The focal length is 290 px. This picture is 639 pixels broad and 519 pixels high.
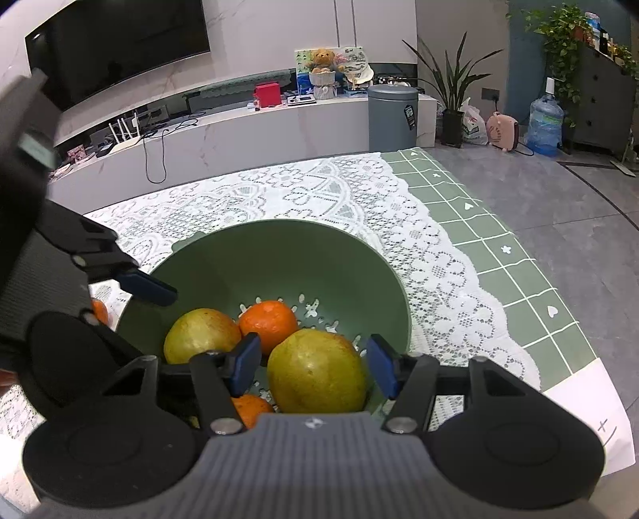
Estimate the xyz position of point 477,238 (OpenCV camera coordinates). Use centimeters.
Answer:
(20.3, -3.8, 33.4)

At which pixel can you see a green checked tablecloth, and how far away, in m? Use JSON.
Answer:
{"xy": [499, 248], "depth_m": 0.319}

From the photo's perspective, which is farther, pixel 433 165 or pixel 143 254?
pixel 433 165

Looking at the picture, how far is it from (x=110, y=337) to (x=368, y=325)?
0.176 meters

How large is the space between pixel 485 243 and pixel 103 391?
0.384 meters

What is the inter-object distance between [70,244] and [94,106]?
2005 millimetres

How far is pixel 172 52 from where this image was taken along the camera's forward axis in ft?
3.835

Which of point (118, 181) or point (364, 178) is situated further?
point (118, 181)

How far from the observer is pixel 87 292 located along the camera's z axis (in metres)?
0.115

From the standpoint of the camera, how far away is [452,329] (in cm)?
24.8

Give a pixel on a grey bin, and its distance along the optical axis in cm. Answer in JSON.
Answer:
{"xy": [392, 116], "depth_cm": 124.4}

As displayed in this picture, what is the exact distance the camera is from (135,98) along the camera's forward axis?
135.3cm

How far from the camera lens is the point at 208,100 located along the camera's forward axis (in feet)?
4.978

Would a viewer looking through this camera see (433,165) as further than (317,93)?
No

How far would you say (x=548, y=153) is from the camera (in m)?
1.543

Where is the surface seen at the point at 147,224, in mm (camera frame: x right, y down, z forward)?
(-281, -75, 443)

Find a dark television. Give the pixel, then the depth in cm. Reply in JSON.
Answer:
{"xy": [120, 48], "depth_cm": 105.5}

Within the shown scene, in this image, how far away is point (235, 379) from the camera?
93mm

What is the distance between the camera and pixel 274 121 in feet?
4.623

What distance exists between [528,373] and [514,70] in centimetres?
235.1
